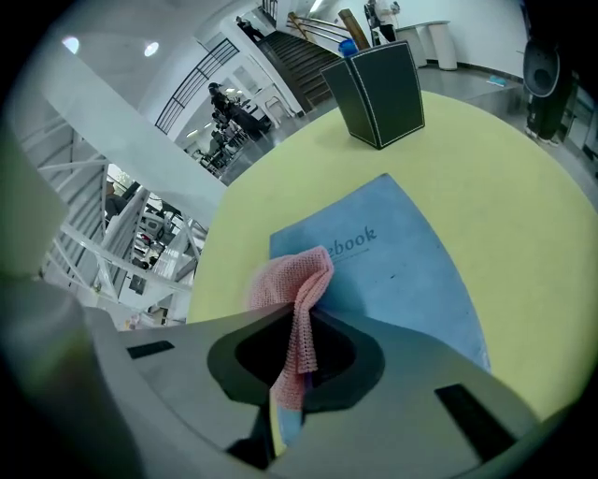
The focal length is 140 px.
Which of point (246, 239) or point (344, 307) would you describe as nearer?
point (344, 307)

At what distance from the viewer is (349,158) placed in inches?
6.98

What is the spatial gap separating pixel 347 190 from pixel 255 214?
161 mm

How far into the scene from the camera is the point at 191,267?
1569 mm

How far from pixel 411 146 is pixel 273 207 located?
0.691 feet

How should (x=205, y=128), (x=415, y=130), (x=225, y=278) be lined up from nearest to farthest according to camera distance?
(x=415, y=130), (x=225, y=278), (x=205, y=128)

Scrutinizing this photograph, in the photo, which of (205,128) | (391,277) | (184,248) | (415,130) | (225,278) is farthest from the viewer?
(205,128)

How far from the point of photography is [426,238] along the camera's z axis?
79 millimetres

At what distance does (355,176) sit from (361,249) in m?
0.099

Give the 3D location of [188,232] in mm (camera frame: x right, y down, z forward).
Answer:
(-730, -15, 781)

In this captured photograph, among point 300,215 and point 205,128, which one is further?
point 205,128

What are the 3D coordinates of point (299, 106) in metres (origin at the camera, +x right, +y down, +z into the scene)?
(-0.015, -1.901, 1.669)

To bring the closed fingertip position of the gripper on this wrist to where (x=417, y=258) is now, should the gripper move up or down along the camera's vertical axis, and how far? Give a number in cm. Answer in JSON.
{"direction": "up", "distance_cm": 3.7}

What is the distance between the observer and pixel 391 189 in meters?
0.109

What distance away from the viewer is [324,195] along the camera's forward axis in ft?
0.560

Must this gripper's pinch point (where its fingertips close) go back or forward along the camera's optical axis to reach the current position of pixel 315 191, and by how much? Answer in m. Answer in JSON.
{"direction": "forward", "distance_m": 0.078}

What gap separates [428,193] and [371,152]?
0.097 m

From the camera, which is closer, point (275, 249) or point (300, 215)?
point (275, 249)

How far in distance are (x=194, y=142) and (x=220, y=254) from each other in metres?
6.709

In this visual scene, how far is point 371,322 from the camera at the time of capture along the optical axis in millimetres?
68

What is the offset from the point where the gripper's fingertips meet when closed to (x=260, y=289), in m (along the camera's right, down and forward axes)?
(-0.030, -0.002, 0.017)

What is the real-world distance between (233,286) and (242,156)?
3267 mm

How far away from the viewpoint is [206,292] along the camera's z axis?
22.3 centimetres

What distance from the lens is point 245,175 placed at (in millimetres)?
407

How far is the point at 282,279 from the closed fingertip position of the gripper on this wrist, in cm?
2.0

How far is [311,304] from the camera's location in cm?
9.9

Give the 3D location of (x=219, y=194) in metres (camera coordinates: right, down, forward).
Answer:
(-0.542, -0.271, 0.850)
